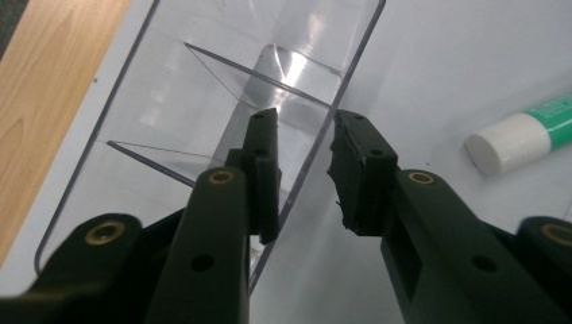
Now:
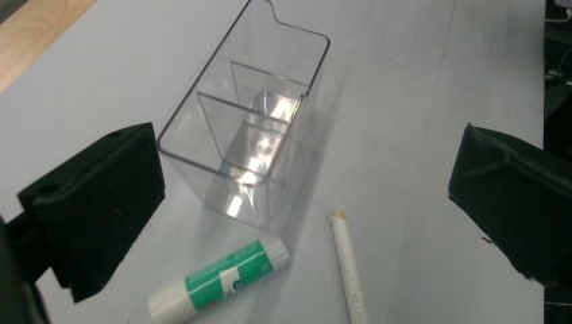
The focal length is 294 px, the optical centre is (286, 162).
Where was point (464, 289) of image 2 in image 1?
out of view
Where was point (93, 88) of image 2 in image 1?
out of view
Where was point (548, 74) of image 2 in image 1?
out of view
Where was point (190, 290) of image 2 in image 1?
[547, 125]
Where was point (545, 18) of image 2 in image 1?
out of view
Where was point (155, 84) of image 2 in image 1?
out of view
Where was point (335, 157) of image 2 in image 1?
out of view
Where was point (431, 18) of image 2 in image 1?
out of view
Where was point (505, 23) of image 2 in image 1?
out of view
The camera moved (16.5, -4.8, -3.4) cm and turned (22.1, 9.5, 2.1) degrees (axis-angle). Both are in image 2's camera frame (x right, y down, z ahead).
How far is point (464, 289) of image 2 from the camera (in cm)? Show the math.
In image 1: out of view, so can't triangulate
Depth ≈ 21.9 cm
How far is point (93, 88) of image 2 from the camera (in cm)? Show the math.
In image 1: out of view, so can't triangulate
Depth ≈ 28.6 cm
